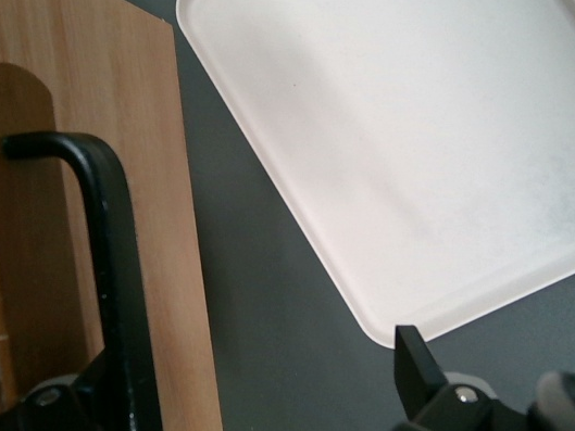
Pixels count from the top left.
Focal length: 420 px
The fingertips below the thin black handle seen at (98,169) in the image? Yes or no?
yes
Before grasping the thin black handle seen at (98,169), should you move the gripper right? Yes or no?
no
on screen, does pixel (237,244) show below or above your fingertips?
above
